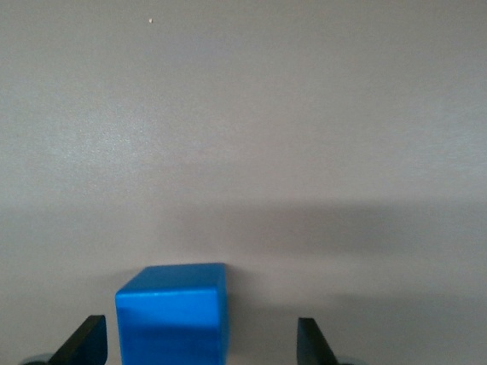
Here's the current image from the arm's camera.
Input: What's the fingertip-to-target distance if the target is the blue block @ x=172, y=324 in cm?
Output: 1.7 centimetres
